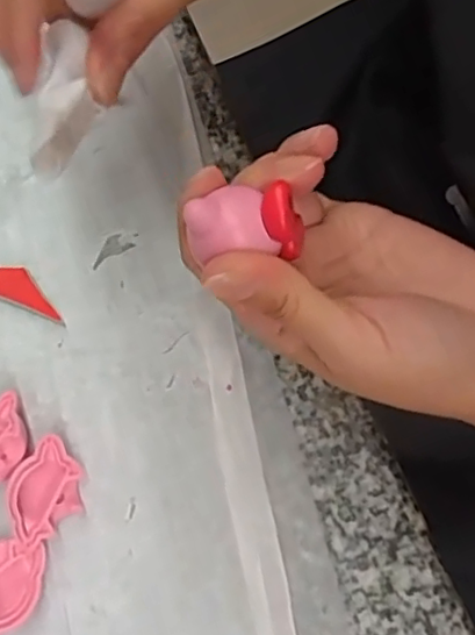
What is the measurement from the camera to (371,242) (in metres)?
0.247

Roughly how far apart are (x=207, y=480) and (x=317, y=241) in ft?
0.318

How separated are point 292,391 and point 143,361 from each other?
0.192ft

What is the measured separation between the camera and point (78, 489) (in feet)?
0.860

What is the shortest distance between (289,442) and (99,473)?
0.238 feet

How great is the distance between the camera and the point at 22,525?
24.9 centimetres

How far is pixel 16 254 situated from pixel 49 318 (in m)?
0.032

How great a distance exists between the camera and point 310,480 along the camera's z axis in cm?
27.0

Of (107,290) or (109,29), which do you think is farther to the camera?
(107,290)

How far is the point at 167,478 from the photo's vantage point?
0.871 feet

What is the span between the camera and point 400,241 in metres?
0.246

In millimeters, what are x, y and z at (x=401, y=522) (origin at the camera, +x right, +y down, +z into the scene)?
(56, 71, 268)

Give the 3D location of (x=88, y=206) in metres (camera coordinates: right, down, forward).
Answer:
(-0.063, -0.047, 0.280)

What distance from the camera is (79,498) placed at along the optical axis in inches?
10.21

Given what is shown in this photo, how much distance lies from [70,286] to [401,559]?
157 mm

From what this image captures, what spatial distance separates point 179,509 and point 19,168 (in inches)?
6.08

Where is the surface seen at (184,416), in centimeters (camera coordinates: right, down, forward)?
(-2.2, 3.7, 27.0)

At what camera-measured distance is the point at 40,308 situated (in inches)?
10.72

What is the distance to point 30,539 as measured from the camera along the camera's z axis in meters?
0.250
